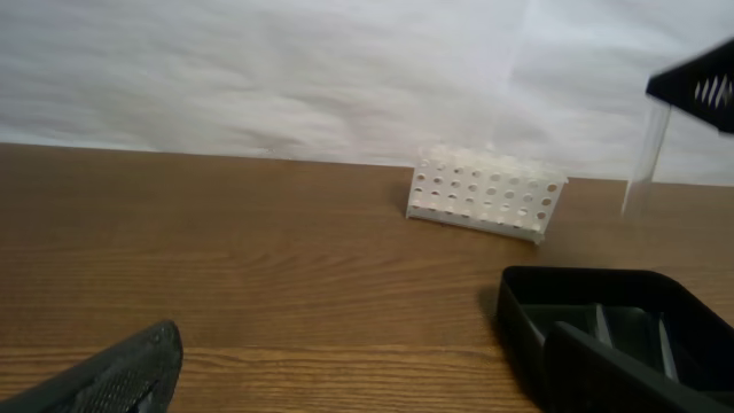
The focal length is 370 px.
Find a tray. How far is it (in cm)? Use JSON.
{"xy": [608, 327], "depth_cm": 35.3}
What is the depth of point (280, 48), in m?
0.543
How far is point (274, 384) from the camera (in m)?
0.276
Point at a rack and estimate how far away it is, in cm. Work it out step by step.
Position in the image: (486, 196)
Opposite edges: (413, 177), (555, 206)
Span in pixels = √((555 − 413)² + (206 − 177)²) = 145 px
Real span ≈ 18.2 cm
Depth = focal length × real span / span in pixels = 370 × 18.2 / 145 = 46.4 cm
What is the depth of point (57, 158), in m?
0.561
